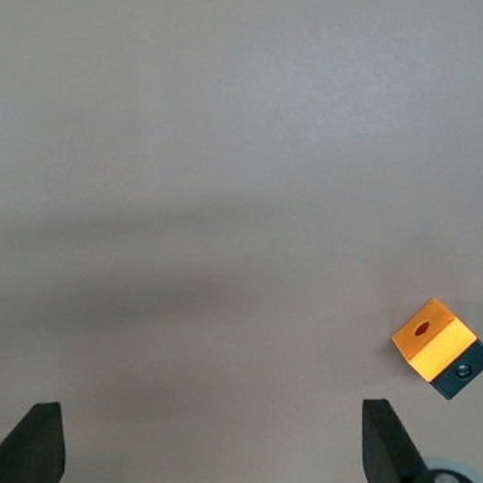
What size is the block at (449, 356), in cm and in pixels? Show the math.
Actual size ≈ 9.0 cm
Edge pixels: (413, 318), (470, 379)
Apparent size = √((470 − 413)² + (379 − 318)²) = 83 px
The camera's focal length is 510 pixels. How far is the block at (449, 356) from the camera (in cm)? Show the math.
Distance from the camera = focal length × actual size ÷ apparent size = 510 × 9.0 ÷ 83 = 55.3 cm
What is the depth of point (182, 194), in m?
0.60
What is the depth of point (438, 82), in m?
0.57
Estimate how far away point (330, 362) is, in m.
0.63
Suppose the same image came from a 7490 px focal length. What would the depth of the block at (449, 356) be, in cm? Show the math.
Distance from the camera = focal length × actual size ÷ apparent size = 7490 × 9.0 ÷ 83 = 812.2 cm
